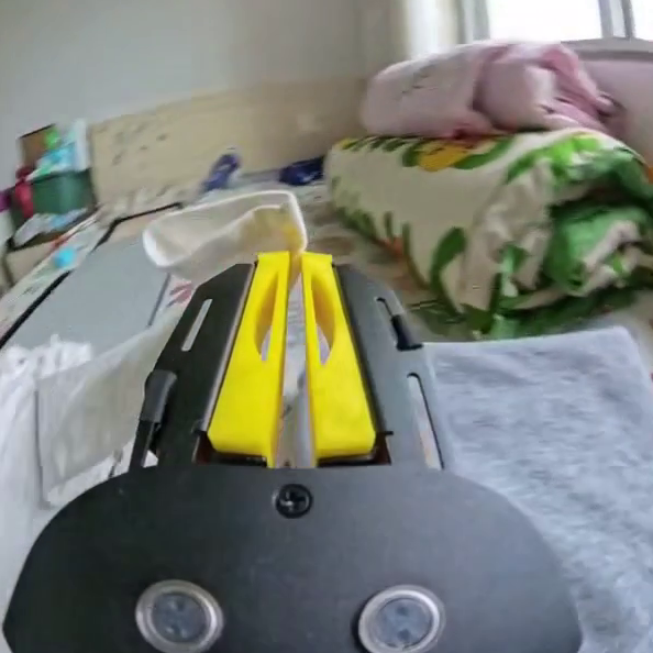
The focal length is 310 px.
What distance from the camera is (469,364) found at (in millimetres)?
350

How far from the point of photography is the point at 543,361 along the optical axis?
32.7 centimetres

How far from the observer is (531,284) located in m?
0.469

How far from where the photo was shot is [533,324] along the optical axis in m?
0.517

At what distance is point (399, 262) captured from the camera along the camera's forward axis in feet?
2.698

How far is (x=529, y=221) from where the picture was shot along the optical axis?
41.2 cm

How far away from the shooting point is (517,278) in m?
0.457

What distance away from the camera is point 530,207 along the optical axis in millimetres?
403

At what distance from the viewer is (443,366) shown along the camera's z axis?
361 millimetres
